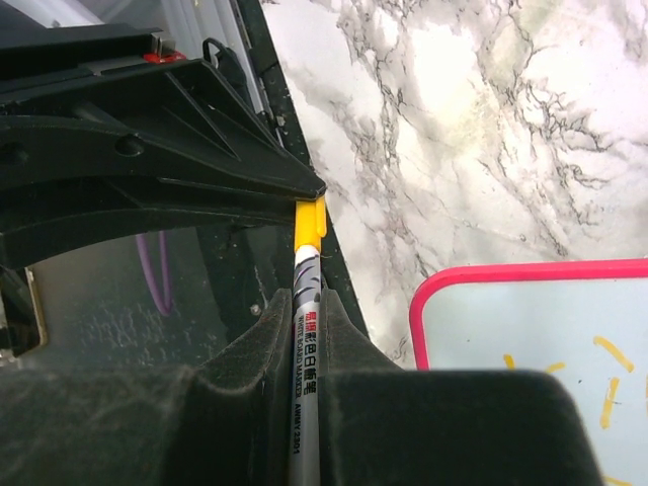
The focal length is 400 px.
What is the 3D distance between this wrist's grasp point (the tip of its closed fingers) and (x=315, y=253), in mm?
18

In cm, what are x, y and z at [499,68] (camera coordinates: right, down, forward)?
(14.3, -14.6, 32.6)

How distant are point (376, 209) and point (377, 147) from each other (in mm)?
57

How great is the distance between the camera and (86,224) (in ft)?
0.485

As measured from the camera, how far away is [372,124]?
37.0 centimetres

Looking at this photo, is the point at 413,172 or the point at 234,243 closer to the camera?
the point at 413,172

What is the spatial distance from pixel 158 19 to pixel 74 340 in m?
0.437

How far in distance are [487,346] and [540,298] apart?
0.111ft

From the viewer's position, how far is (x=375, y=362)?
82 millimetres

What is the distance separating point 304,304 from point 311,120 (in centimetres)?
30.6

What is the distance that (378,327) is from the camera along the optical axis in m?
0.359

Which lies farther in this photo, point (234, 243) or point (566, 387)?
point (234, 243)

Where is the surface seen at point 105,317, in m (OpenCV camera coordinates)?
(-0.286, 0.093, 0.510)

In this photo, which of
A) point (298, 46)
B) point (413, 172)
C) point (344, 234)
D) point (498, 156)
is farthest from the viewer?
point (298, 46)

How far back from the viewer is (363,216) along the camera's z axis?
370 mm

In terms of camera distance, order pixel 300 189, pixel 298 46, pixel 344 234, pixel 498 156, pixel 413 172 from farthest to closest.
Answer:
pixel 298 46
pixel 344 234
pixel 413 172
pixel 498 156
pixel 300 189

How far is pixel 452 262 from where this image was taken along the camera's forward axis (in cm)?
33.5

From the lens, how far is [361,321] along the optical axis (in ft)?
1.213

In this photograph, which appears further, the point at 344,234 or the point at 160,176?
the point at 344,234

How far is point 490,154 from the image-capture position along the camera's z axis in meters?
0.326

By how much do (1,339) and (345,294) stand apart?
54.4 cm

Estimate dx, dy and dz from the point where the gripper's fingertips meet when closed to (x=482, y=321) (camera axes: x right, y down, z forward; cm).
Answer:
(7.6, 1.4, 2.8)

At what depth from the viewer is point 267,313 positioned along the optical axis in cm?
11.8

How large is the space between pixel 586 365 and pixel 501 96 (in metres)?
0.234

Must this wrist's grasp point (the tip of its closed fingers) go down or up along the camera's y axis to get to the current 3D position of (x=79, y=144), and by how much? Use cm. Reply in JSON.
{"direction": "up", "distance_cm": 5.1}

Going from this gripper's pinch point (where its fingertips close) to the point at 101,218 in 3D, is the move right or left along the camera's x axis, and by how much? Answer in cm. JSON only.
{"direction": "left", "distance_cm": 7.9}

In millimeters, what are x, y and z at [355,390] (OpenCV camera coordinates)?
(3, 13, 34)
